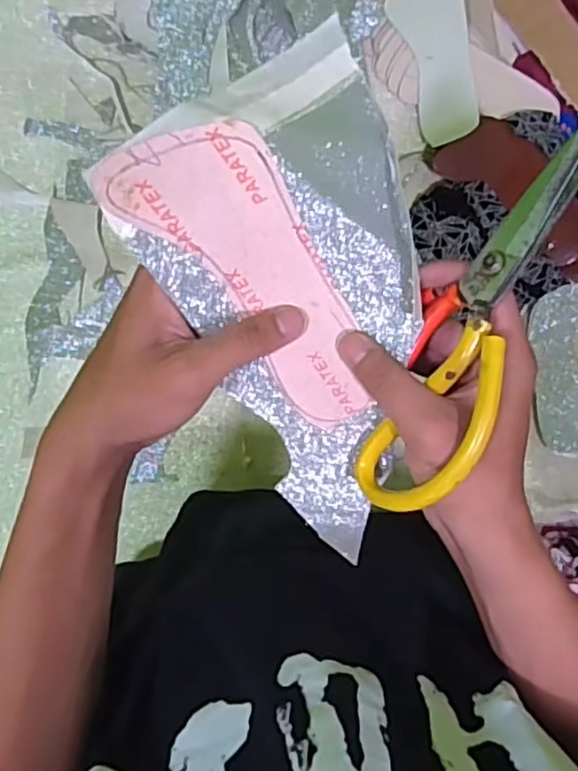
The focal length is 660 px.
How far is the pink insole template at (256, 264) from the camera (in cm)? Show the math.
Edge pixels: (119, 149), (368, 404)
Real span ≈ 16.9 cm
Span in pixels = sqrt((368 - 119)^2 + (404 - 149)^2) = 356 px
Distance from the camera = focal length * real span / span in pixels = 660 * 16.9 / 356 = 31.3 cm
